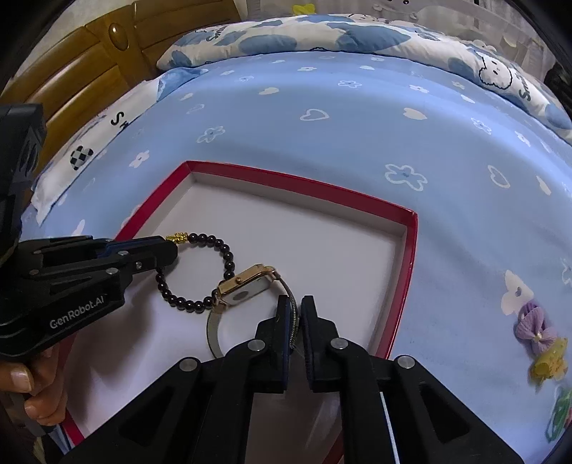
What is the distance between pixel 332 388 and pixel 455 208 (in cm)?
17.4

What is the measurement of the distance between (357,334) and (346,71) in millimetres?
489

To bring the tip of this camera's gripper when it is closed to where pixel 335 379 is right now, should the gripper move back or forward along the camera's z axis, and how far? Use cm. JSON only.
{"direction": "back", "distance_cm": 6.8}

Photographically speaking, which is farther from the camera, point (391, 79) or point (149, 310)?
point (391, 79)

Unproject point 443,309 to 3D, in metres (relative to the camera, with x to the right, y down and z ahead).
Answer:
(0.099, 0.041, 0.112)

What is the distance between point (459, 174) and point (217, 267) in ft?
0.797

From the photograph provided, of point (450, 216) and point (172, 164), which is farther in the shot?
point (172, 164)

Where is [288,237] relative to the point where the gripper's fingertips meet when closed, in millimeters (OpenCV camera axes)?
(-2, -42, 28)

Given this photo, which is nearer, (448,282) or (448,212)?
(448,282)

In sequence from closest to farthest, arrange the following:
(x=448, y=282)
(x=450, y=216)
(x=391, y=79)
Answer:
1. (x=448, y=282)
2. (x=450, y=216)
3. (x=391, y=79)

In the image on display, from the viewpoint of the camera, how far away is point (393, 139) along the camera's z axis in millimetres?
203

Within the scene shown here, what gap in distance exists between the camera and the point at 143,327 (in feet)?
0.427

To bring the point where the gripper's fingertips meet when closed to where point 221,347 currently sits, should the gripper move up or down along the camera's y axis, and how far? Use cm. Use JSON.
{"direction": "down", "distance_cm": 2.6}

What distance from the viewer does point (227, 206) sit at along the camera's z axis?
18.2cm

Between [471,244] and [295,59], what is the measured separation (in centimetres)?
61.9

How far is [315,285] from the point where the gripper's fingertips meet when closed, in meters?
0.020

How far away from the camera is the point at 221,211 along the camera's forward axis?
180mm

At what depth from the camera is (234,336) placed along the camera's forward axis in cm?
12.3

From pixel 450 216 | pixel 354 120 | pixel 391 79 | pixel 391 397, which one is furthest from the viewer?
pixel 391 79

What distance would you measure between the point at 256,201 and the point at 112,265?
12.1 centimetres

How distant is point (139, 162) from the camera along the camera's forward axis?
268 mm

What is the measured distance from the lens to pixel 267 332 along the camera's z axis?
0.085 m

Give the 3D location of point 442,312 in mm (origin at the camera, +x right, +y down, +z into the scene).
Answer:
(98, 43, 111)

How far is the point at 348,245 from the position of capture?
147 mm

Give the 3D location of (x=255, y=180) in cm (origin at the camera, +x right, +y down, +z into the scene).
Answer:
(-2.8, -5.4, 17.4)

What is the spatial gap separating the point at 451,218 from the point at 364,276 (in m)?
0.095

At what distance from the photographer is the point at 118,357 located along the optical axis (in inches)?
4.57
